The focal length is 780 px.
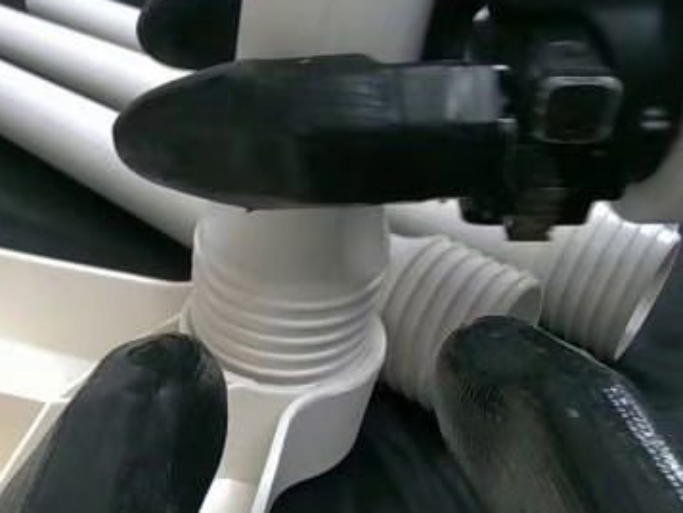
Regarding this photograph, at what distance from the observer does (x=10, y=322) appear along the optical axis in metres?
0.24

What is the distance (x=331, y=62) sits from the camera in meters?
0.13

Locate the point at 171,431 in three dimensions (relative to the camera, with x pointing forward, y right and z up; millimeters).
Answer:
(72, -16, -17)

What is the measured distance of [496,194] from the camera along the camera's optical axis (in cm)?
13.6

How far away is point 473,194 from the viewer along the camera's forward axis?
136mm

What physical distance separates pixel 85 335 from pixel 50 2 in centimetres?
34.7

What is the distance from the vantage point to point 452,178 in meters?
0.13

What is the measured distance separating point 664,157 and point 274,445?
0.10 metres

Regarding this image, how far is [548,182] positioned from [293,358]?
8.4cm

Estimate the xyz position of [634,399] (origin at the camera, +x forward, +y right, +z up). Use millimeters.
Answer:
(75, 27, -13)

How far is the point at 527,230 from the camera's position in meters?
0.15

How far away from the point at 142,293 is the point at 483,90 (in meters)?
0.13

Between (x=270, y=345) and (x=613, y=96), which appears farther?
(x=270, y=345)

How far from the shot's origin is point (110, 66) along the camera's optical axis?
0.38 m

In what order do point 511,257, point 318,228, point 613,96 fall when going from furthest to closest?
1. point 511,257
2. point 318,228
3. point 613,96

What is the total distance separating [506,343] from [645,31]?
0.232 feet

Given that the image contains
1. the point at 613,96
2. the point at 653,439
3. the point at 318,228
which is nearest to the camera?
the point at 653,439

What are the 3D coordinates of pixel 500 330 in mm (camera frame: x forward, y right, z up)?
(96, 19, -9)

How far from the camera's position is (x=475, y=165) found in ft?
0.43

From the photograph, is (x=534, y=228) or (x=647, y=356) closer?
(x=534, y=228)

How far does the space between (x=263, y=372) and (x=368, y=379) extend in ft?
0.11

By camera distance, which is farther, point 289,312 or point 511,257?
point 511,257

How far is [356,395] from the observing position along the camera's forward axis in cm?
21.1
